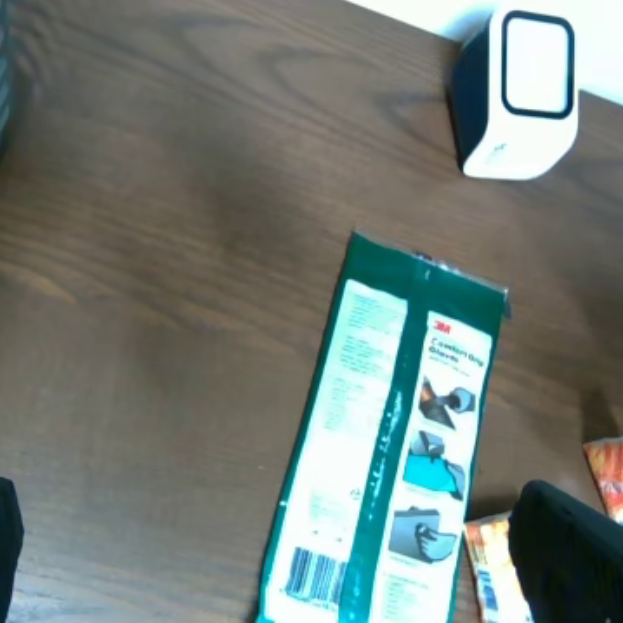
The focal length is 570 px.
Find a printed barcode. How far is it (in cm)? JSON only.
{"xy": [314, 585], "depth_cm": 36.2}
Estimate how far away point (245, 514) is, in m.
0.38
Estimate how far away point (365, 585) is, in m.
0.37
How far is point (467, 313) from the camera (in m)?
0.45
